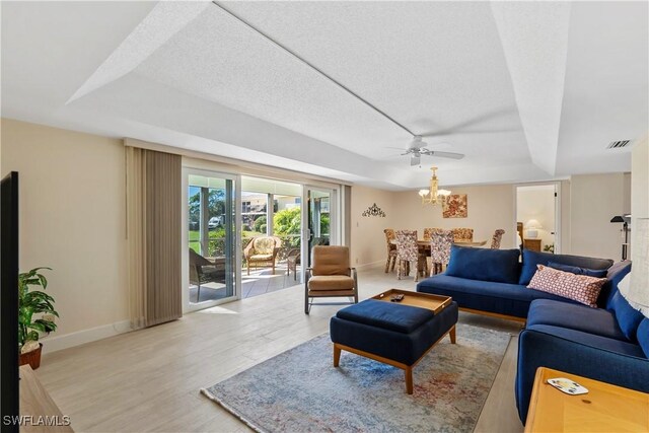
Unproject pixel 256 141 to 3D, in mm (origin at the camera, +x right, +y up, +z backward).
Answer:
(-840, 921, -3795)

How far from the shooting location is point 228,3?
1677 mm

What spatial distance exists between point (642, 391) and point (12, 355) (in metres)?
2.34

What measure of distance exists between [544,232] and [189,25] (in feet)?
33.2

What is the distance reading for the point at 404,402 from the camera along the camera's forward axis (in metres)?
2.12

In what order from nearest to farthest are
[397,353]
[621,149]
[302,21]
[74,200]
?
[302,21]
[397,353]
[74,200]
[621,149]

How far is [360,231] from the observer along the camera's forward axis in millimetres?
7477

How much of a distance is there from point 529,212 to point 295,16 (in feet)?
32.1

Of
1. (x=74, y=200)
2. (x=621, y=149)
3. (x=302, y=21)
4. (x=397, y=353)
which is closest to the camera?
(x=302, y=21)

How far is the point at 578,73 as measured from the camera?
177 cm

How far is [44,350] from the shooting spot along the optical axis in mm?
2904

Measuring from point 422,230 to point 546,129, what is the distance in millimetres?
5572

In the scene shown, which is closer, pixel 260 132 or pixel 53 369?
pixel 53 369

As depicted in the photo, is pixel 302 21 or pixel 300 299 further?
pixel 300 299

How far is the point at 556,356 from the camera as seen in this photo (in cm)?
163

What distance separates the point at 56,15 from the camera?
1.36m

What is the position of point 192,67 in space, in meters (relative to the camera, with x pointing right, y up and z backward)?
(-1.03, 1.16, -2.42)

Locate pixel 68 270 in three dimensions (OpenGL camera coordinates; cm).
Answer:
(-252, -53, -304)

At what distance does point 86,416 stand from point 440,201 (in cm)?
686

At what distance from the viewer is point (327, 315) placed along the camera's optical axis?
4062mm

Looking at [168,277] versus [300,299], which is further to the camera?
[300,299]

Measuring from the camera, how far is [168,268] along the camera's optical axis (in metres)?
3.79

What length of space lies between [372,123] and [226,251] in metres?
2.82
